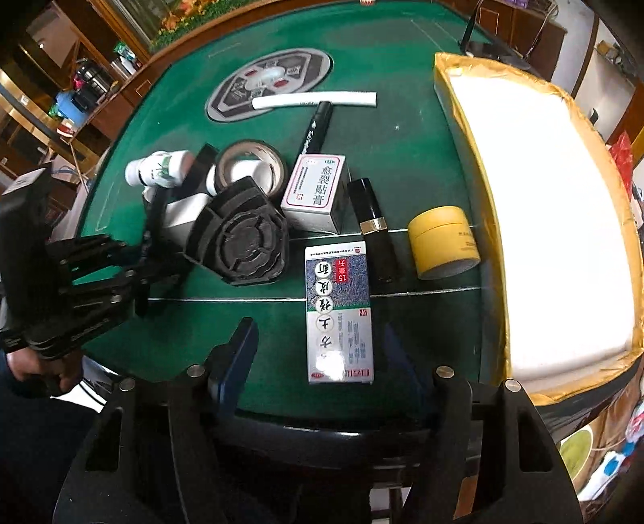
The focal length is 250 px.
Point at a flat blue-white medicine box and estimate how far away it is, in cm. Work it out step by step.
Location: (338, 314)
Endpoints: (337, 244), (340, 382)
Apparent size = √((340 − 337)² + (382 − 244)²) = 138 px
Physical size ≈ 7.4 cm
Distance from the camera = focal length × physical size ÷ apparent size = 250 × 7.4 ÷ 138 = 13.4 cm
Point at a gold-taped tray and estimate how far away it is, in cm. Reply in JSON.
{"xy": [459, 117], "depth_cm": 13.5}
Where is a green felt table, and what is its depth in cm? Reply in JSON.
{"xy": [402, 152], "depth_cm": 18.9}
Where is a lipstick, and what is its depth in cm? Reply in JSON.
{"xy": [374, 229], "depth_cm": 15.8}
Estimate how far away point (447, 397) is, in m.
0.061
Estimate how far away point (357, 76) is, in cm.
23.6
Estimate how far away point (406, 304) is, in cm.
15.5
